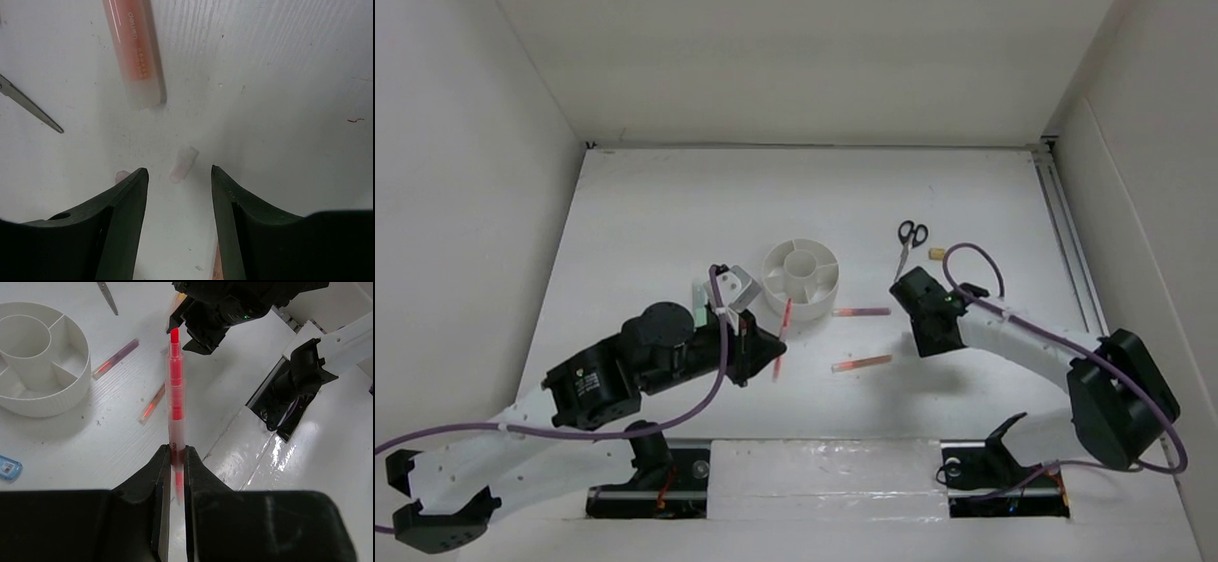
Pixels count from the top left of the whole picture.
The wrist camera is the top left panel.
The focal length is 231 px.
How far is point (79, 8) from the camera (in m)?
0.151
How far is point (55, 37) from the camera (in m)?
0.168
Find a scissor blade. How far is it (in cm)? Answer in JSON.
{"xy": [30, 105], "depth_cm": 20.9}
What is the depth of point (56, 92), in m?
0.193
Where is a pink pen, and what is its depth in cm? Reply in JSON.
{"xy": [134, 55], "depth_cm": 13.2}
